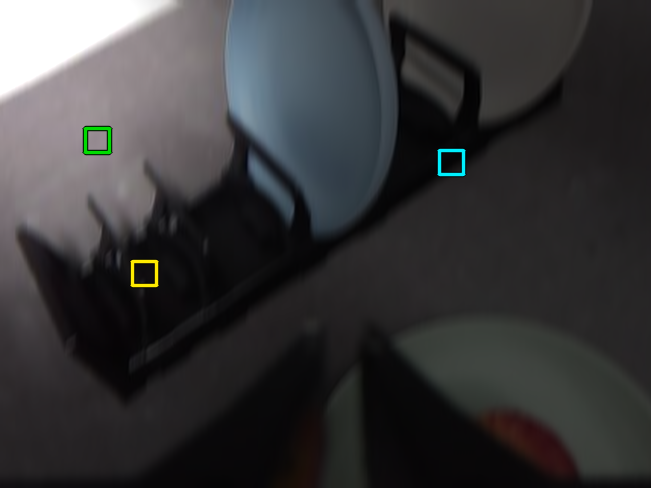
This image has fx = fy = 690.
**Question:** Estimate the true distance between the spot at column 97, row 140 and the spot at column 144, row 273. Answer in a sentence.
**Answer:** A string stretched from the spot at column 97, row 140 to the spot at column 144, row 273 would measure 199 millimeters.

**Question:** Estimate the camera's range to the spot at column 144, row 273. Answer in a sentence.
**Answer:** Along the camera's viewing axis, the spot at column 144, row 273 is 524 millimeters out.

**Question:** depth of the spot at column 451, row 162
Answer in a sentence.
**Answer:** The distance between the lens and the spot at column 451, row 162 is 526 millimeters.

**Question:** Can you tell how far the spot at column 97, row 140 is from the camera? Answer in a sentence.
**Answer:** The z-distance from the camera to the spot at column 97, row 140 is 659 millimeters.

